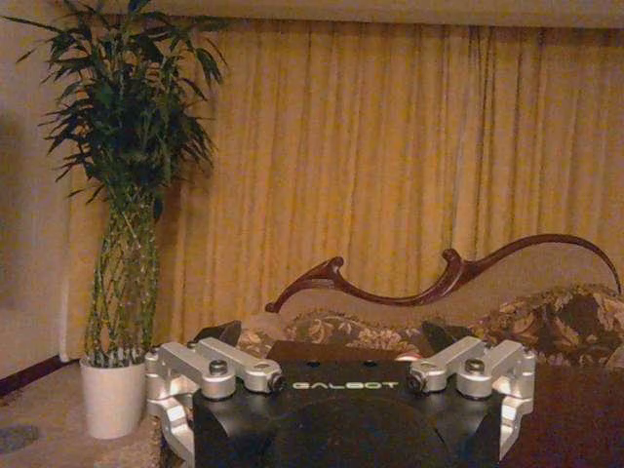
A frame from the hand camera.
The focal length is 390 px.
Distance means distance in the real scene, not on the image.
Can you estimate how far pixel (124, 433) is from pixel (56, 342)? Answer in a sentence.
The distance of pixel (56, 342) from pixel (124, 433) is about 108.5 cm.
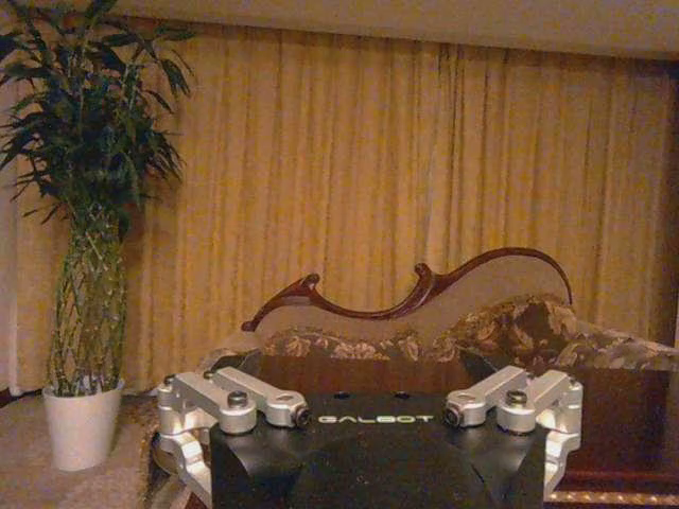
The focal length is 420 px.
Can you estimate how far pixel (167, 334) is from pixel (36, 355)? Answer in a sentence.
The distance of pixel (36, 355) from pixel (167, 334) is about 78.6 cm.
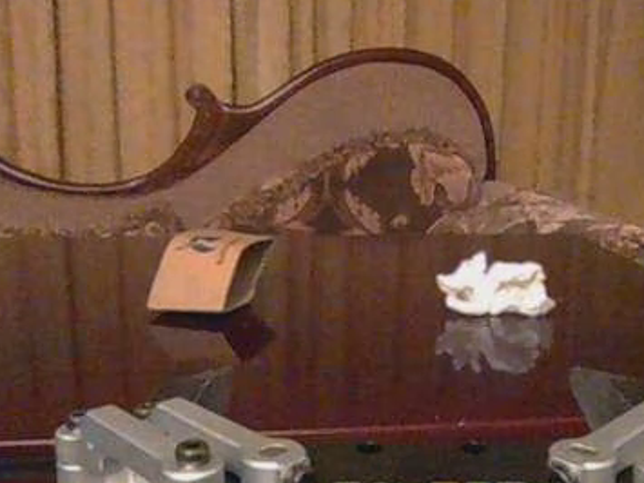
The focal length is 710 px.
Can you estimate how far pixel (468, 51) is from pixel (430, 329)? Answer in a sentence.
The distance of pixel (430, 329) from pixel (468, 51) is about 213.8 cm.
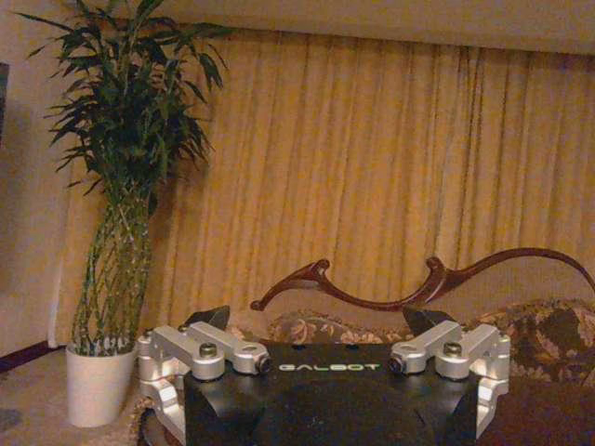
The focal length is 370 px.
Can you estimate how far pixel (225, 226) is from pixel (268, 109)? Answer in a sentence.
The distance of pixel (268, 109) from pixel (225, 226) is about 83.4 cm.
